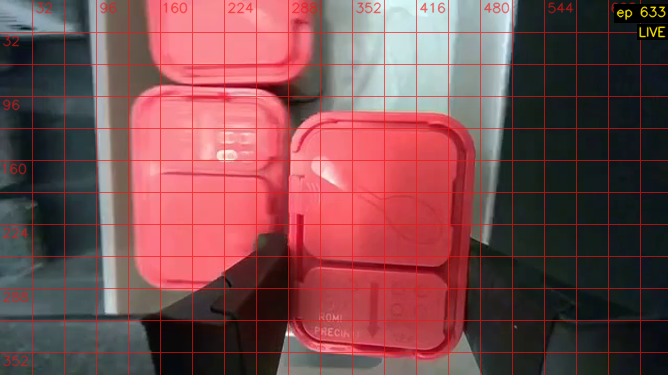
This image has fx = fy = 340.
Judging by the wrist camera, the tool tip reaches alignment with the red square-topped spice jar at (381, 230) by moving up.
